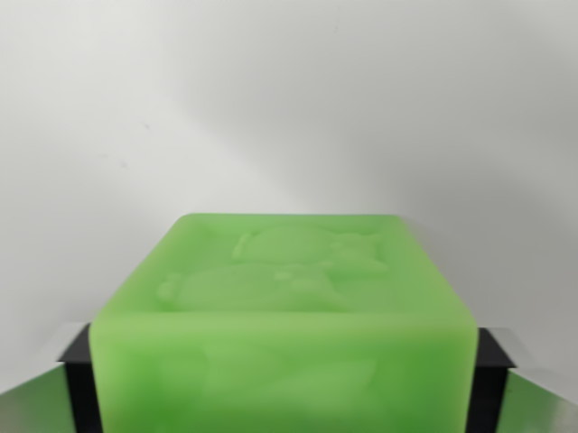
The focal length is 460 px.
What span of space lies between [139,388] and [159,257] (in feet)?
0.091

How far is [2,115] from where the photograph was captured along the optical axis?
0.349ft

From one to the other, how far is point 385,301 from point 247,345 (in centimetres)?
2.4

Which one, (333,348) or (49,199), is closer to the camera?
(333,348)

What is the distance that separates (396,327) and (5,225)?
0.322 feet

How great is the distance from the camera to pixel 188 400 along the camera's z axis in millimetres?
74

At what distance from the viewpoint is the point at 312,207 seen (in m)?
0.113

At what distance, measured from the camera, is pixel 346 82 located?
105 mm

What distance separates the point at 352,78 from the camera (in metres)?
0.105

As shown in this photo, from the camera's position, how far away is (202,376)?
7.2cm

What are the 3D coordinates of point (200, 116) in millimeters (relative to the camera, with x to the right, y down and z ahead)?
(-22, -24, 107)

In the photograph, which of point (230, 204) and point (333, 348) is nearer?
point (333, 348)

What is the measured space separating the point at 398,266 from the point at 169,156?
5.9cm

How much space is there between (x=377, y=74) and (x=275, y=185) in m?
0.035

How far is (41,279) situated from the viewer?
11.8cm

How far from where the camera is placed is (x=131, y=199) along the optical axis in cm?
11.2

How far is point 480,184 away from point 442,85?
26mm

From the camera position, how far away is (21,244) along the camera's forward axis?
0.377 ft

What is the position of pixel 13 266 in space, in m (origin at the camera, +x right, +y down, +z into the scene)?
(-0.071, 0.012, 0.117)

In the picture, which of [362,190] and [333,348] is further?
[362,190]

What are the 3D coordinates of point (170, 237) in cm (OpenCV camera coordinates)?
(-2.8, 0.4, 10.3)
